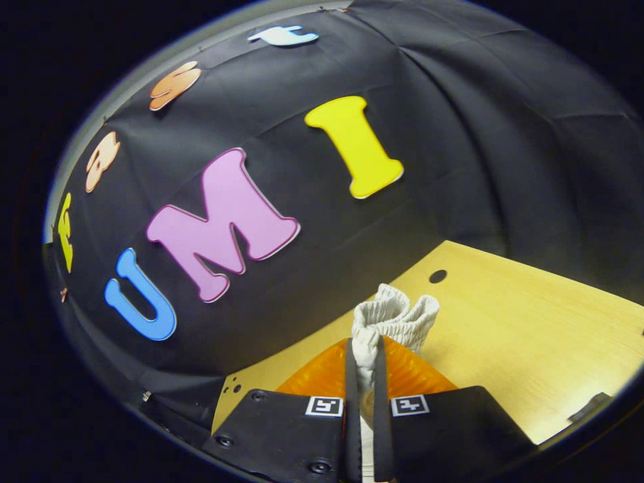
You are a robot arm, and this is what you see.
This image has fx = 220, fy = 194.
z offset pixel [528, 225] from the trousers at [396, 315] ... 26.5 centimetres
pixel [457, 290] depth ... 40.4 centimetres
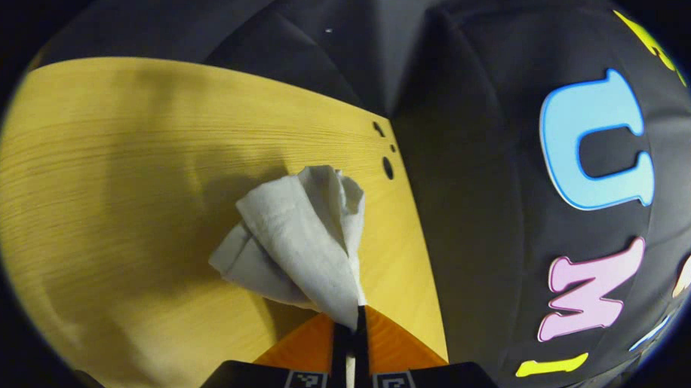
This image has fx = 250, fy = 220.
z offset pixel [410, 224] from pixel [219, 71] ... 39.9 centimetres
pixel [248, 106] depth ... 23.4 centimetres
